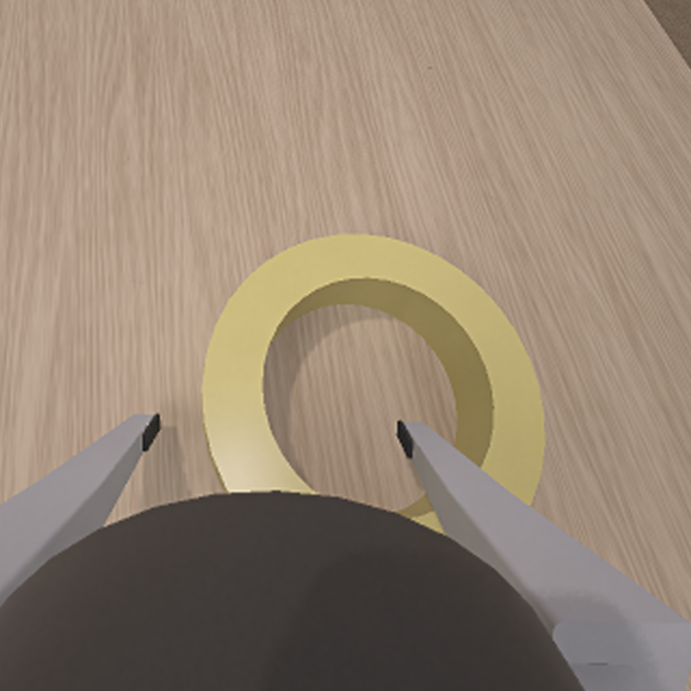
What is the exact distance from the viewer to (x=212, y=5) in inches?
8.34

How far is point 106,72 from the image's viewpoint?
0.597 feet

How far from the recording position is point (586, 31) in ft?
0.951

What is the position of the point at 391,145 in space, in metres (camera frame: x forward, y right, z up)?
(0.215, 0.021, 0.098)

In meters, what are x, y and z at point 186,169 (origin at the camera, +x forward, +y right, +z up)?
(0.179, -0.068, 0.075)

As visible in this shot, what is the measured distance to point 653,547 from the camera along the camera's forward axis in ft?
0.616

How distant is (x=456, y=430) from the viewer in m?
0.179

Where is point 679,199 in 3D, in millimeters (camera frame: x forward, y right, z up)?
(257, 172, 80)

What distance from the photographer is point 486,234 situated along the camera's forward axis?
0.213 metres

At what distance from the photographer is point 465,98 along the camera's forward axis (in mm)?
239

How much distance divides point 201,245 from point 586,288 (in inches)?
6.71

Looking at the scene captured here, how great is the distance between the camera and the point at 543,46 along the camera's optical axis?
0.273 metres

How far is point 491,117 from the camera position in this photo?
0.240 m
